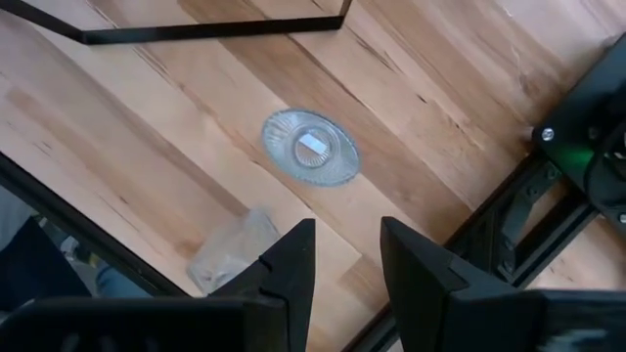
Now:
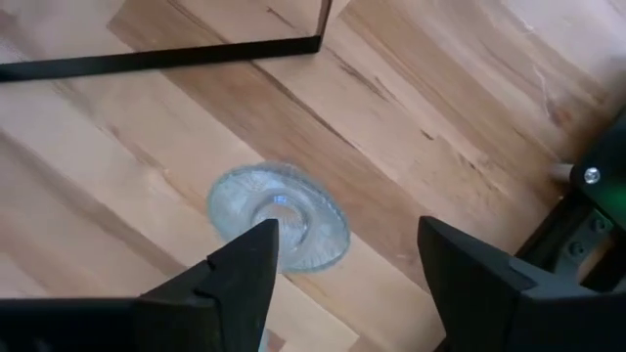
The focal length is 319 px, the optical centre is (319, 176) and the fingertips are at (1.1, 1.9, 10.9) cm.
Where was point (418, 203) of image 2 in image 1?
[412, 153]
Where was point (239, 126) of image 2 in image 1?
[276, 85]
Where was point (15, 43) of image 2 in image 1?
[108, 14]
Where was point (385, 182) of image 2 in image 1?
[388, 135]
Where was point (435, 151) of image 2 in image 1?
[428, 112]
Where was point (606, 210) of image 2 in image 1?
[558, 162]
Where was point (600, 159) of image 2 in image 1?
[557, 123]
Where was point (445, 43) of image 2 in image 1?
[441, 26]
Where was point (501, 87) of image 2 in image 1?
[484, 63]
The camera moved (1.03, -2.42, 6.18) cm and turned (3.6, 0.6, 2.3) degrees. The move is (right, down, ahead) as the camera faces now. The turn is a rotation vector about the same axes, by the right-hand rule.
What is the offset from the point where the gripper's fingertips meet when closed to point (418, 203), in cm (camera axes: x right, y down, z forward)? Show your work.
Same point in image 1: (412, 153)
Lens distortion: small
With the camera's turn undone = (412, 153) rotated by (-3.6, -0.6, -2.3) degrees = (408, 169)
Shift in y = 169 - 203 = -34 px
Pixels from centre = 169 - 176 = -7 px
Depth = (focal length * move down - pixels from centre * move ahead) / shift = (319 * (-2.42) - (-7) * 6.18) / (-34) = (-771.98 - (-43.26)) / (-34) = -728.72 / (-34) = 21.4 cm
Right of the camera = (x - centre x) * depth / focal length = (418 - 319) * 21.4 / 319 = 6.6 cm
Down from the camera = (y - centre y) * depth / focal length = (203 - 176) * 21.4 / 319 = 1.8 cm
Offset = (right, down, depth) - fingertips = (6.6, 1.8, 21.4) - (1.1, 1.9, 10.9) = (5.5, -0.1, 10.5) cm
Between the fingers? no
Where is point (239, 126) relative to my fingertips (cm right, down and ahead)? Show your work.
Same point in image 1: (276, 85)
Lens distortion: small
With the camera's turn undone = (276, 85) rotated by (-3.6, -0.6, -2.3) degrees = (270, 108)
Shift in x = 270 - 239 = 31 px
Pixels from centre = 270 - 319 = -49 px
Depth = (focal length * move right - pixels from centre * move ahead) / shift = (319 * 1.03 - (-49) * 6.18) / 31 = (328.57 - (-302.82)) / 31 = 631.39 / 31 = 20.4 cm
Right of the camera = (x - centre x) * depth / focal length = (239 - 319) * 20.4 / 319 = -5.1 cm
Down from the camera = (y - centre y) * depth / focal length = (126 - 176) * 20.4 / 319 = -3.2 cm
Offset = (right, down, depth) - fingertips = (-5.1, -3.2, 20.4) - (1.1, 1.9, 10.9) = (-6.2, -5.1, 9.5) cm
Between the fingers? no
